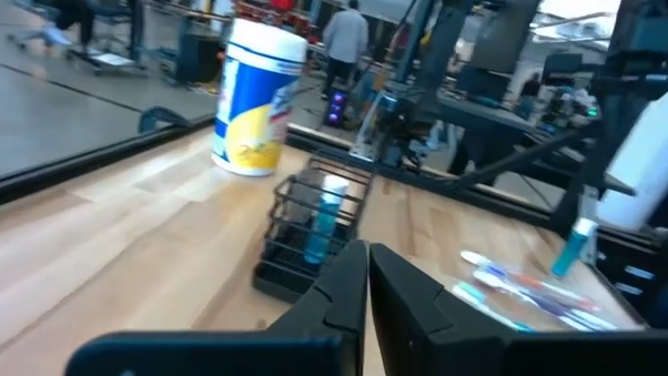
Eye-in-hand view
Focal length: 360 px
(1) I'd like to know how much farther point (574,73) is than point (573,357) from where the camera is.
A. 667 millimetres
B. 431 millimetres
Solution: B.
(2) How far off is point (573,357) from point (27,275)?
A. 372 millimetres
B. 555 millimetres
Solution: A.
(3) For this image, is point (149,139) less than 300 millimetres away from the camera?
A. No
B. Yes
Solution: A.
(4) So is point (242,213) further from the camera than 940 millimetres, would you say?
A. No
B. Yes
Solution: A.
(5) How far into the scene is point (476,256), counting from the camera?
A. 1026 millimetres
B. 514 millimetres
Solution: B.
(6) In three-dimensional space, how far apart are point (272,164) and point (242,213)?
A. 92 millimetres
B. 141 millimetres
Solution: B.
